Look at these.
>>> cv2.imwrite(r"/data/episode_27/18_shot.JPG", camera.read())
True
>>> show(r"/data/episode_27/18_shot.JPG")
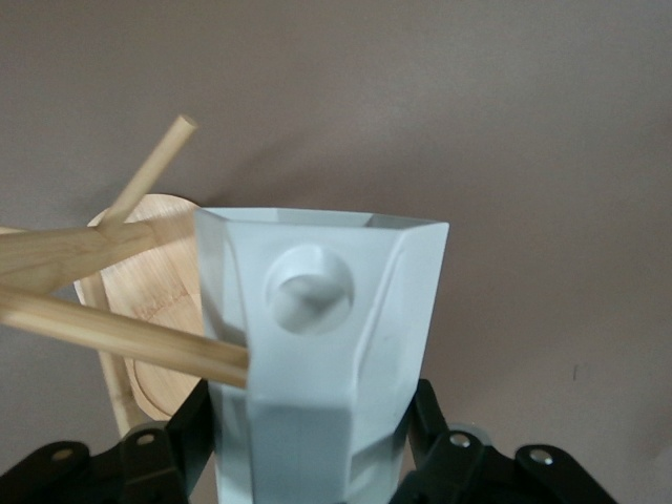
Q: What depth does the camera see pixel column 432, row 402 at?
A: around 13.5 centimeters
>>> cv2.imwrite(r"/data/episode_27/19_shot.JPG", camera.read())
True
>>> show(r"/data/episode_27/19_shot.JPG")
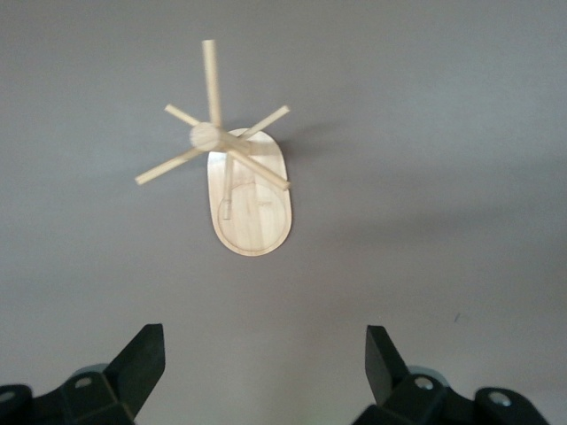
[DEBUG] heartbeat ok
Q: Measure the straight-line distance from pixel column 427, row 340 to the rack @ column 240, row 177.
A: around 46.1 centimeters
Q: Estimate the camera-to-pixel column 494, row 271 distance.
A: around 62.3 centimeters
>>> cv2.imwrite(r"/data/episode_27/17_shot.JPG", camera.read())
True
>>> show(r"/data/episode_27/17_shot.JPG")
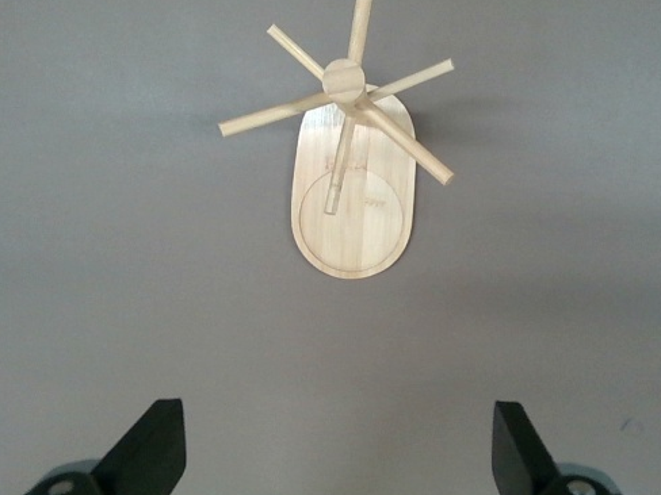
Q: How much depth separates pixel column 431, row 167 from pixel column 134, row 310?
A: around 33.9 centimeters
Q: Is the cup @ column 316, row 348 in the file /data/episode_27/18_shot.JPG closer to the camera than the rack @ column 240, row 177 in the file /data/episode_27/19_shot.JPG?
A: yes
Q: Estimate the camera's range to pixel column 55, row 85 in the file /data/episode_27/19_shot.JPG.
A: around 57.0 centimeters
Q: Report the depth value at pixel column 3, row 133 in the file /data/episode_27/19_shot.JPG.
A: around 58.1 centimeters
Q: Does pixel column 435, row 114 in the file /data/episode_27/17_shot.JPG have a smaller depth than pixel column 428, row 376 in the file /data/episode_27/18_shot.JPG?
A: no
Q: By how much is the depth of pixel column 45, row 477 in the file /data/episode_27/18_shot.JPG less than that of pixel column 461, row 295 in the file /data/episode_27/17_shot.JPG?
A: 52.0 centimeters
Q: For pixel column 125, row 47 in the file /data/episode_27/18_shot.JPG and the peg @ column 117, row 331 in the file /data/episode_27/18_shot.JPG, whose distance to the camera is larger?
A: pixel column 125, row 47 in the file /data/episode_27/18_shot.JPG
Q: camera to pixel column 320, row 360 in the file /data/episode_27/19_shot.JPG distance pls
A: around 65.1 centimeters
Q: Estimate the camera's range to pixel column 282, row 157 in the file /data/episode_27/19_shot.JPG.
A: around 58.0 centimeters
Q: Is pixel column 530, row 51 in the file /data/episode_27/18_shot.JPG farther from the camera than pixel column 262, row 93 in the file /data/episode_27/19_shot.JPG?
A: no
